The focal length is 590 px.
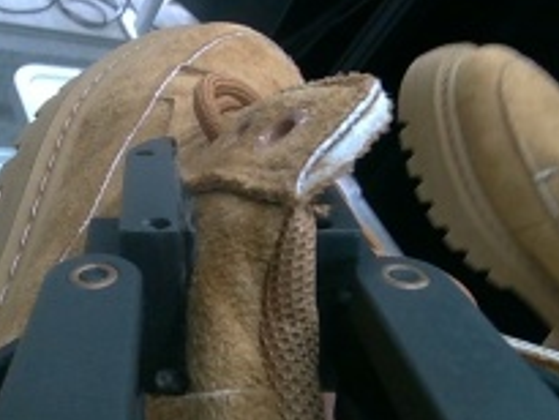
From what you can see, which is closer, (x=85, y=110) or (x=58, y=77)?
(x=85, y=110)

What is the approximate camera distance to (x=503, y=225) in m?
0.353

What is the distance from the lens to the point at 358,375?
82 mm

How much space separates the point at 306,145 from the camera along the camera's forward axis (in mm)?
96

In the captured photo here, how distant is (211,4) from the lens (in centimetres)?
192.9

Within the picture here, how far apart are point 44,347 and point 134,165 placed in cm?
4.4

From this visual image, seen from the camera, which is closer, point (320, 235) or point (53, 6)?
point (320, 235)

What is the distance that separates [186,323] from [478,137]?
29.2cm

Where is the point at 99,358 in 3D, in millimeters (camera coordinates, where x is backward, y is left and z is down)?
(-60, 19, 16)

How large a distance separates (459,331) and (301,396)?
22 mm

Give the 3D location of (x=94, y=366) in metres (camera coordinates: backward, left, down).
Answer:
(-0.059, 0.019, 0.016)

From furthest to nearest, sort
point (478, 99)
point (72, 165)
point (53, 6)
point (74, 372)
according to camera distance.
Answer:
point (53, 6) → point (478, 99) → point (72, 165) → point (74, 372)

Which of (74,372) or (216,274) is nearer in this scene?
(74,372)

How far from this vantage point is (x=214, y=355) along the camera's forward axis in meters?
0.081

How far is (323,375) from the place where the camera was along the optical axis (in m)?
0.086

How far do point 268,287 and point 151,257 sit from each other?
0.017m

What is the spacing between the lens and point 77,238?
13.4 centimetres

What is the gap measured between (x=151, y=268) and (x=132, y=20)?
2.078m

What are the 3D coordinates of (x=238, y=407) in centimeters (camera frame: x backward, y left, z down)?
(-7.8, 0.6, 2.6)

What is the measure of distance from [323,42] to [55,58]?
2.606ft

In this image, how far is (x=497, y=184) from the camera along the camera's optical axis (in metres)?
0.345

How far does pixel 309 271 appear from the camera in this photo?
0.280ft

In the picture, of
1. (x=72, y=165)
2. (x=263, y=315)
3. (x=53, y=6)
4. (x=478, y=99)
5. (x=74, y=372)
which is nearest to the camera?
(x=74, y=372)
